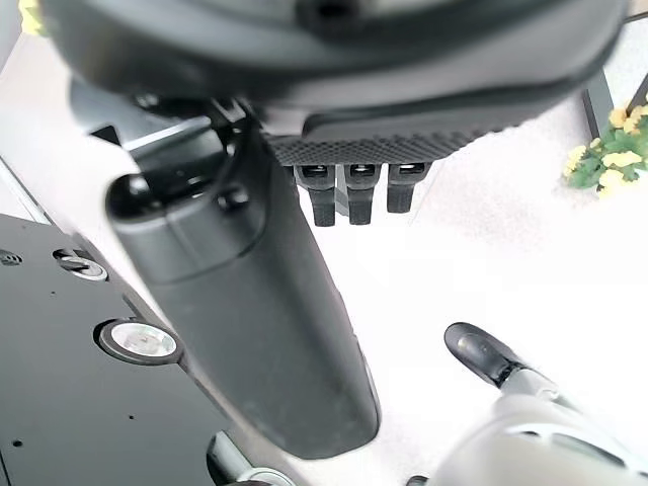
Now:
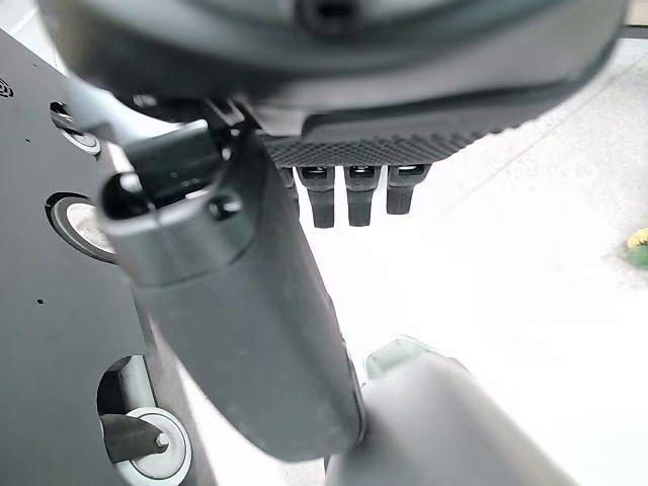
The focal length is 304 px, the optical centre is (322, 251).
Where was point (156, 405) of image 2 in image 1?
[252, 466]
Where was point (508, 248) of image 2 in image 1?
[477, 217]
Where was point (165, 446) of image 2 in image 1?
out of view
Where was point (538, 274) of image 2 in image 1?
[507, 227]
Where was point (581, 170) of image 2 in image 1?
[503, 139]
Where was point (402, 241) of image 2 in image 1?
[396, 245]
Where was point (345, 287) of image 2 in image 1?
[368, 299]
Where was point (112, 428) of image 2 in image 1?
out of view
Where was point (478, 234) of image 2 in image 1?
[450, 215]
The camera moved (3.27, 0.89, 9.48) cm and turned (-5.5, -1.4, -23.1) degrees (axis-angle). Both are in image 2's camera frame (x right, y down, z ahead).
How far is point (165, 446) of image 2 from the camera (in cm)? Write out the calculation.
Match in image 1: out of view, so can't triangulate
Estimated depth ≈ 49.5 cm
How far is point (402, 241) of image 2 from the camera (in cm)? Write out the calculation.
Match in image 1: (396, 245)
Lens distortion: small
With the camera's turn undone = (396, 245) rotated by (5.5, 1.4, 23.1) degrees = (406, 248)
Parallax in y = 248 - 241 = 7 px, too small to triangulate
Estimated depth ≈ 50.2 cm
